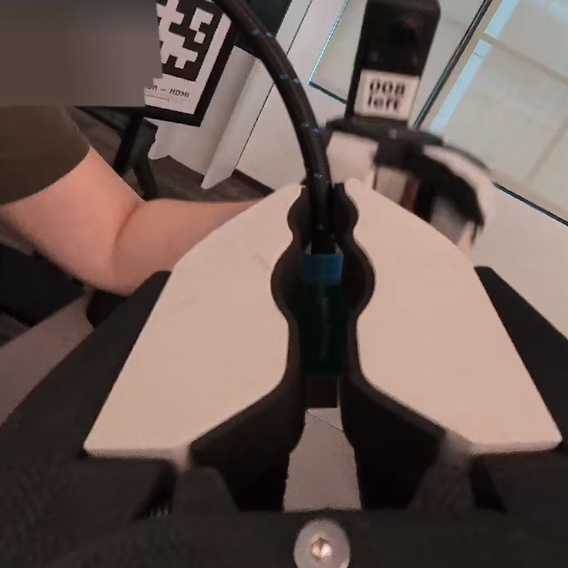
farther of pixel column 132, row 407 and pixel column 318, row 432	pixel column 318, row 432
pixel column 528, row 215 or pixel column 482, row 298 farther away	pixel column 528, row 215
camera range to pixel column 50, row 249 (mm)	490
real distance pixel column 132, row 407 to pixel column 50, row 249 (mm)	465
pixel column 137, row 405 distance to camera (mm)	75
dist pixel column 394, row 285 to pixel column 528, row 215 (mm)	3053
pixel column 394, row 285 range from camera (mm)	91
